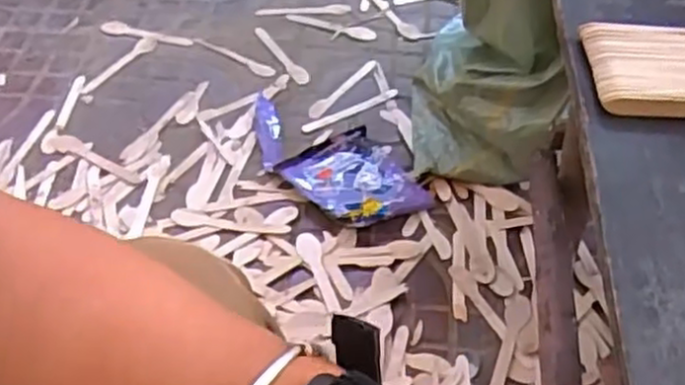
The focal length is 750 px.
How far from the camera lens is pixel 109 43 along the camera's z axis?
1.265m

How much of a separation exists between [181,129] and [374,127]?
10.91 inches

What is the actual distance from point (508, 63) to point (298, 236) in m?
0.350

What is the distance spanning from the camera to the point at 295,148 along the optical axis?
3.507ft

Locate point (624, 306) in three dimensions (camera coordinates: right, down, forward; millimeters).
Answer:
(146, 59, 377)

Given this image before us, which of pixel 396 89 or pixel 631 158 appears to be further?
pixel 396 89

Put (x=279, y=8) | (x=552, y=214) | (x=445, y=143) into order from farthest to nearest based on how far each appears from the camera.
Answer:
1. (x=279, y=8)
2. (x=445, y=143)
3. (x=552, y=214)

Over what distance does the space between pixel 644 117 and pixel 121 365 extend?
35.2 cm

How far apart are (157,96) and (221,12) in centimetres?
20.0

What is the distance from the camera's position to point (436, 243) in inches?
36.94

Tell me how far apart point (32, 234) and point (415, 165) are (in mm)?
734

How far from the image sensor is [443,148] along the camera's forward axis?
1024mm

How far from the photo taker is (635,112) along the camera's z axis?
470 millimetres

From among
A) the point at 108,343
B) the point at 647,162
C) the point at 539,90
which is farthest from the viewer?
the point at 539,90

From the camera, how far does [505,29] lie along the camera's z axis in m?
0.922

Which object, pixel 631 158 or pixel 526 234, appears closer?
pixel 631 158

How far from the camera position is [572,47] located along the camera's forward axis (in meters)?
0.521

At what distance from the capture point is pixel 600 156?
447 mm

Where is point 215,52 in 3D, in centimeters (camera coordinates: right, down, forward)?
(-19.9, -22.1, 120.8)

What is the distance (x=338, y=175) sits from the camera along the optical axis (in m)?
1.005

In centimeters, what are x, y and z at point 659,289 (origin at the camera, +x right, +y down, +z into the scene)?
(16.7, 5.1, 38.3)

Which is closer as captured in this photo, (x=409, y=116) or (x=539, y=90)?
(x=539, y=90)

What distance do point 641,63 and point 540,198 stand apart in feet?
1.061
